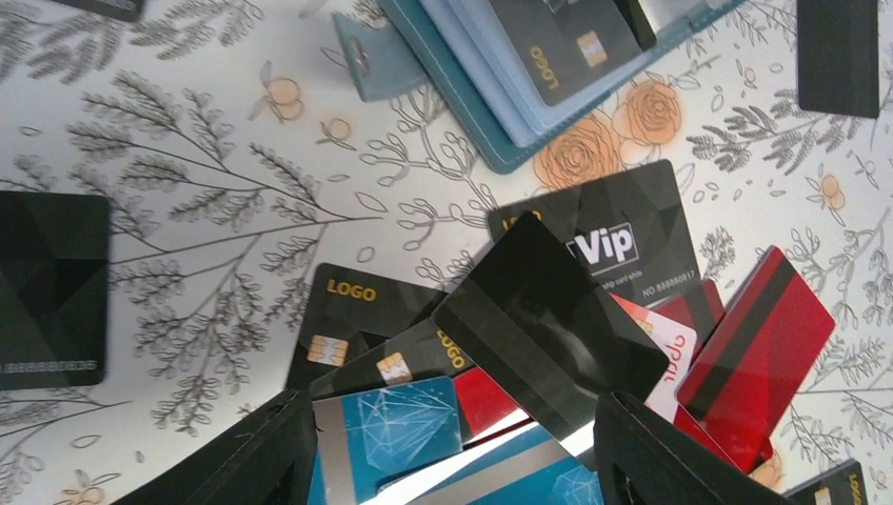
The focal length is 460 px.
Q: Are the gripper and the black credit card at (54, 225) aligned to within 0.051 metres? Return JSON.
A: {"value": false}
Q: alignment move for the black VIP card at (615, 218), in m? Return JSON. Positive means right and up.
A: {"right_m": 0.062, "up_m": 0.008}
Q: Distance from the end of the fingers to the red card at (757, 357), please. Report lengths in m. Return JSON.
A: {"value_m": 0.167}
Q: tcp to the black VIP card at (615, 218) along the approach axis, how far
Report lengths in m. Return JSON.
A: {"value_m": 0.096}
